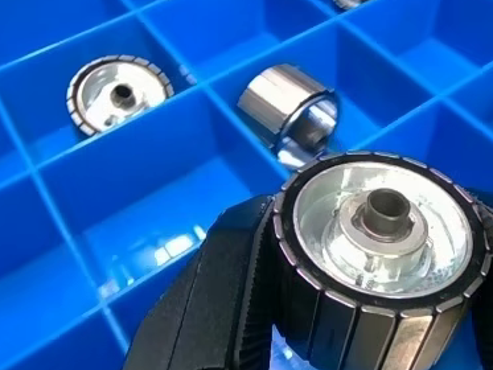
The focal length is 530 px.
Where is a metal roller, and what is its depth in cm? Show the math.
Pixel: (379, 238)
Endpoints: (281, 273), (489, 260)
Size in the image = sqrt((489 - 281)^2 + (273 - 260)^2) = 208 px
True size ≈ 3.2 cm
Distance from the camera = focal length * true size / size in the image = 530 * 3.2 / 208 = 8.2 cm
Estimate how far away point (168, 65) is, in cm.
18.9
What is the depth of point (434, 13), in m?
0.221
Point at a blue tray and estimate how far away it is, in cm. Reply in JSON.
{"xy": [65, 231], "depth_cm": 14.4}
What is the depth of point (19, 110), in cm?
18.2
